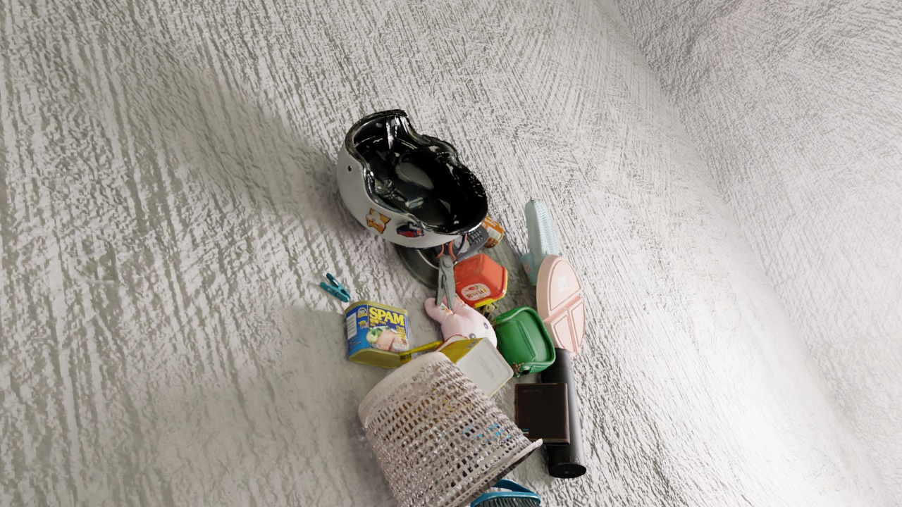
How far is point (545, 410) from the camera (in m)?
1.17
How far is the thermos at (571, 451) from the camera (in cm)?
123.0
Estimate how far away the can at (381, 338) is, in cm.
100.9
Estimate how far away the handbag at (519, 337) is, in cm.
123.8
